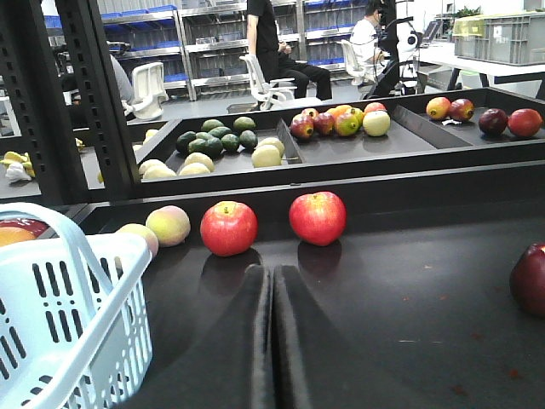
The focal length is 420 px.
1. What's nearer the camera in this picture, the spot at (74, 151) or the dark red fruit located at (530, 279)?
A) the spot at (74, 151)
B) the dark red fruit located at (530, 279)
B
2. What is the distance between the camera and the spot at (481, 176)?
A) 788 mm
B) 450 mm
A
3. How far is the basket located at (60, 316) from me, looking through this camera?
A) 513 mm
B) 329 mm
A
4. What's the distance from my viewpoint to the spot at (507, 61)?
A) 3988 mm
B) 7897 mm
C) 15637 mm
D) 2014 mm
D
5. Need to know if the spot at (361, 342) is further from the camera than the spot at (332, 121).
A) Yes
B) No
B
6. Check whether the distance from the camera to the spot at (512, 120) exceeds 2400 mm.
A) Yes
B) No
B
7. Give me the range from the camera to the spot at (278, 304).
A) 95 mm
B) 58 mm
A
